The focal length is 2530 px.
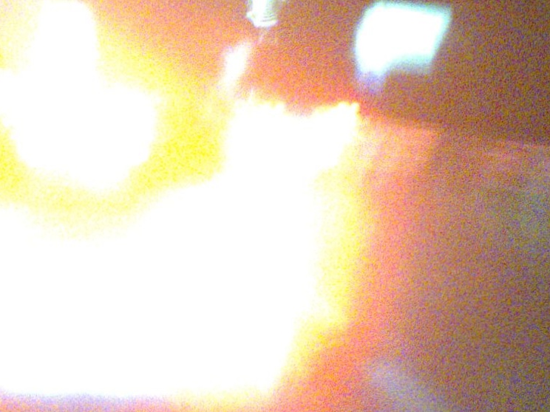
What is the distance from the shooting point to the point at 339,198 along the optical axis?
41315mm

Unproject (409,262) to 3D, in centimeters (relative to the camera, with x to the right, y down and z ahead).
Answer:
(289, 121, 5482)

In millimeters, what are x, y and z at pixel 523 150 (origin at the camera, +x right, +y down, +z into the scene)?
(4324, -960, 44529)

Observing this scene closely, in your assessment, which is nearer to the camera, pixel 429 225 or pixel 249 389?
pixel 249 389

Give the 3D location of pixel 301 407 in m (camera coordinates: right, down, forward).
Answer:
(0.10, 0.78, 9.89)

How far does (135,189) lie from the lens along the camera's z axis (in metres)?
9.81

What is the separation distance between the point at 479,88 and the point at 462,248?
347 centimetres

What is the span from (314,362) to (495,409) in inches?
110

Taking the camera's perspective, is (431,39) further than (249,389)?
Yes

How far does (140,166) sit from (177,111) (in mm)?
567

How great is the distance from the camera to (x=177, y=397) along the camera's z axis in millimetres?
9727

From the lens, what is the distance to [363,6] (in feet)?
180

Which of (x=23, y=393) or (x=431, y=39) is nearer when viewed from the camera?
(x=23, y=393)

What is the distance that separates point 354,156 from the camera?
136 ft

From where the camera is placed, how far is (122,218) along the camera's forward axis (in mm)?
9756

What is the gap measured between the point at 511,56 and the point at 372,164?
14132 mm

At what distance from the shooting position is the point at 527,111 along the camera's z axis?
54.6 metres

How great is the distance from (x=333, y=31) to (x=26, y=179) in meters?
45.1

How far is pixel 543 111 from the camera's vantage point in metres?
54.8

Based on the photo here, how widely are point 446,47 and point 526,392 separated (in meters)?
41.9

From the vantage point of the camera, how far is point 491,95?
54.8 meters
